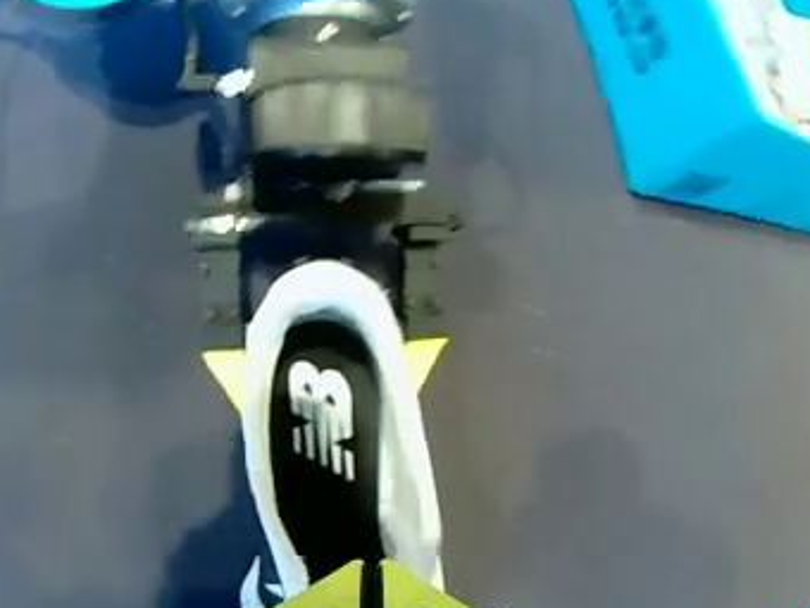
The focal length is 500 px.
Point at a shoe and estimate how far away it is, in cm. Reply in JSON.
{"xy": [337, 454], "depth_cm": 24.5}
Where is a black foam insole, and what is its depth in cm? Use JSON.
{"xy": [327, 399], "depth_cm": 24.7}
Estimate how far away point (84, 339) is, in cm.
27.0
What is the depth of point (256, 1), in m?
0.168
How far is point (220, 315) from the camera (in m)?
0.227
